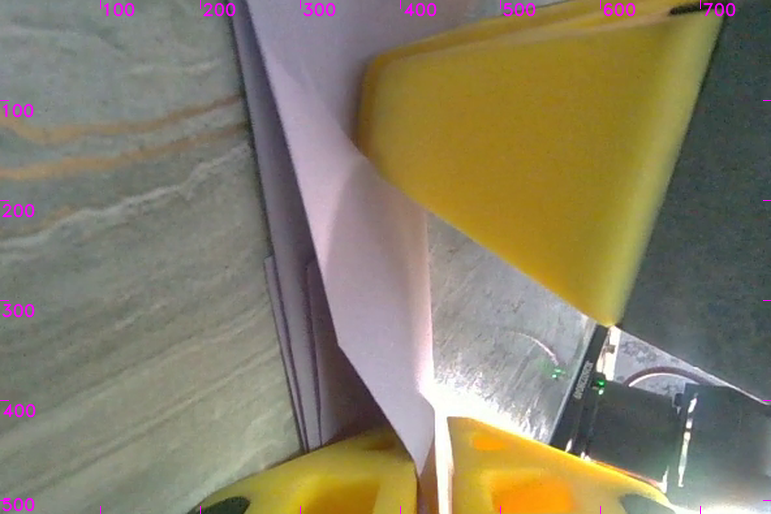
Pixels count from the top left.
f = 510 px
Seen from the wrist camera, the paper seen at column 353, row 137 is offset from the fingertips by 1.1 centimeters to the left.
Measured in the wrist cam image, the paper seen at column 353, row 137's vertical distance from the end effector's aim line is 5.5 centimeters up.
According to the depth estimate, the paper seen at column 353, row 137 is 7.3 centimeters from the camera.
